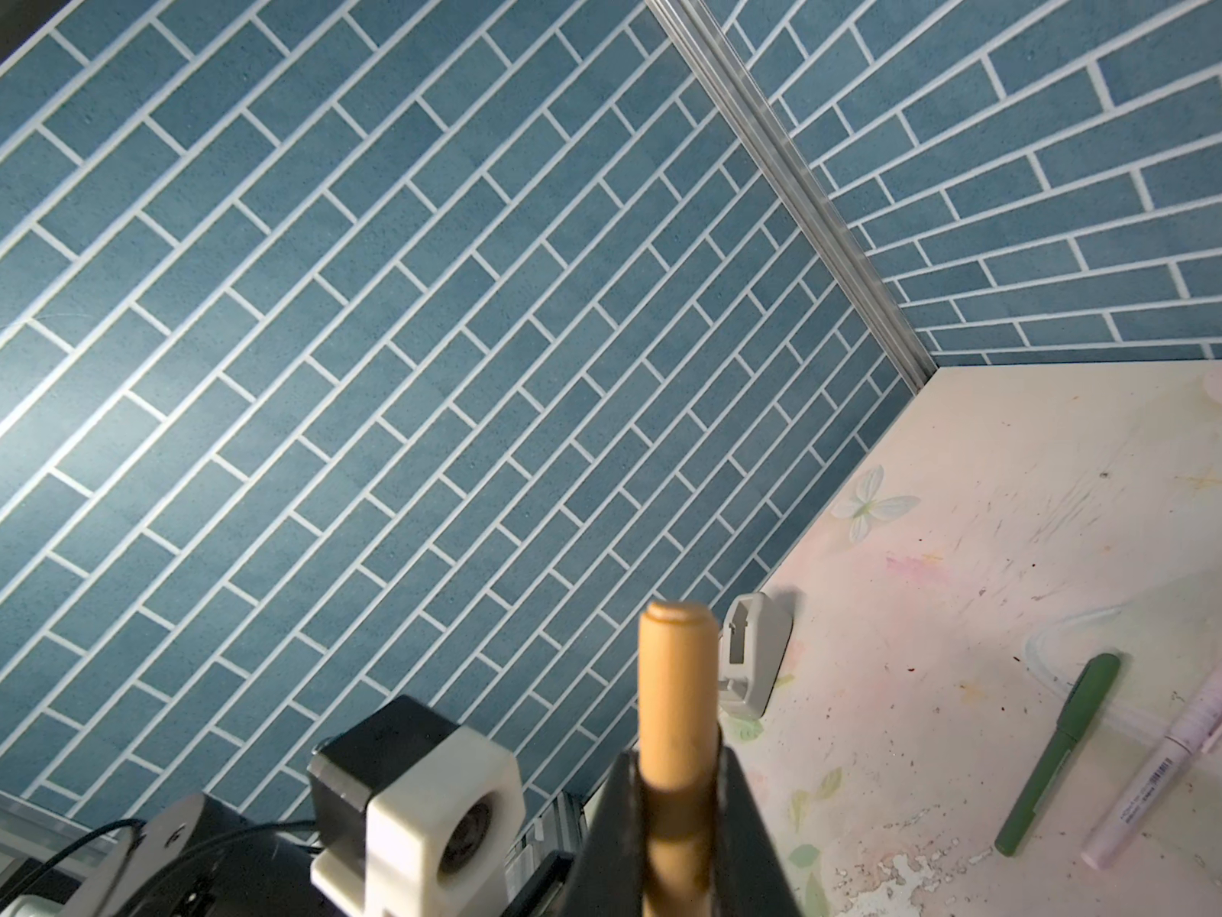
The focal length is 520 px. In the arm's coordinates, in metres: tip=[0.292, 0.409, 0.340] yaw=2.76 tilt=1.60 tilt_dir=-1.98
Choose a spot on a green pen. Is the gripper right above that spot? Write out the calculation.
Green pen: pixel (1097, 676)
Going straight down, the gripper lands: below the picture
Gap right in the picture ≈ 0.103 m
Gap up in the picture ≈ 0.191 m
Picture right, in the arm's axes = (cos(yaw), sin(yaw)) = (cos(2.76), sin(2.76)) = (-0.928, 0.372)
Picture up, in the arm's axes = (-sin(yaw), cos(yaw)) = (-0.372, -0.928)
Move = gap right × picture right + gap up × picture up = 0.103 × (-0.928, 0.372) + 0.191 × (-0.372, -0.928) = (-0.167, -0.139) m
Goal = tip + move = (0.292, 0.409) + (-0.167, -0.139) = (0.125, 0.270) m
Length of the move = √((-0.167)² + (-0.139)²) = 0.217 m
Lined up (within 0.02 m)? 0.217 ≥ 0.02, so no
